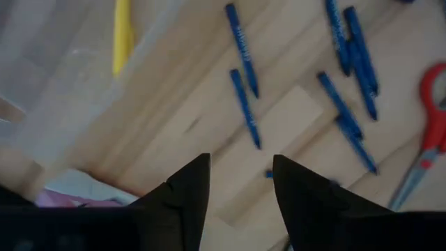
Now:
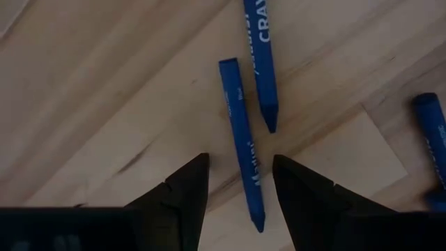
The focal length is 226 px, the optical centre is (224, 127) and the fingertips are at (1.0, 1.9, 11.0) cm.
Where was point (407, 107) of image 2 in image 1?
[316, 78]
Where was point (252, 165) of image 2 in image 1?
[249, 116]
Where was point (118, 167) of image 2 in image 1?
[186, 129]
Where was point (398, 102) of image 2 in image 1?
[312, 76]
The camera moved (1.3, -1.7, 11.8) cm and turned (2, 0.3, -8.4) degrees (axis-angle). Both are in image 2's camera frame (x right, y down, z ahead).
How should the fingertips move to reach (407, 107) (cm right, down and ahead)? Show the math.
Match in image 1: (316, 78)
Lens distortion: small
Corrected for the turn = (316, 78) rotated by (-2, -0.3, 8.4) degrees = (320, 100)
Disparity in x = 320 - 407 = -87 px
Pixels from centre = 320 - 224 = 96 px
Depth = (focal length × move right - pixels from centre × move ahead) / disparity = (226 × 1.3 - 96 × 11.8) / (-87) = (293.8 - 1132.8) / (-87) = -839 / (-87) = 9.6 cm
Right of the camera = (x - centre x) × depth / focal length = (407 - 224) × 9.6 / 226 = 7.8 cm
Down from the camera = (y - centre y) × depth / focal length = (107 - 127) × 9.6 / 226 = -0.8 cm
Offset = (right, down, depth) - fingertips = (7.8, -0.8, 9.6) - (1.0, 1.9, 11.0) = (6.8, -2.7, -1.4) cm
Would closing now pinch that exact spot? no
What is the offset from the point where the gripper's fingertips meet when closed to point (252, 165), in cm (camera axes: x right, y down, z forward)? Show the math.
Match in image 1: (249, 116)
Lens distortion: small
Corrected for the turn = (249, 116) rotated by (-2, -0.3, 8.4) degrees = (249, 128)
Disparity in y = 128 - 165 = -37 px
Pixels from centre = 128 - 127 = 1 px
Depth = (focal length × move down - pixels from centre × move ahead) / disparity = (226 × (-1.7) - 1 × 11.8) / (-37) = (-384.2 - 11.8) / (-37) = -396 / (-37) = 10.7 cm
Right of the camera = (x - centre x) × depth / focal length = (252 - 224) × 10.7 / 226 = 1.3 cm
Down from the camera = (y - centre y) × depth / focal length = (165 - 127) × 10.7 / 226 = 1.8 cm
Offset = (right, down, depth) - fingertips = (1.3, 1.8, 10.7) - (1.0, 1.9, 11.0) = (0.3, -0.1, -0.3) cm
Would closing now pinch that exact spot? yes
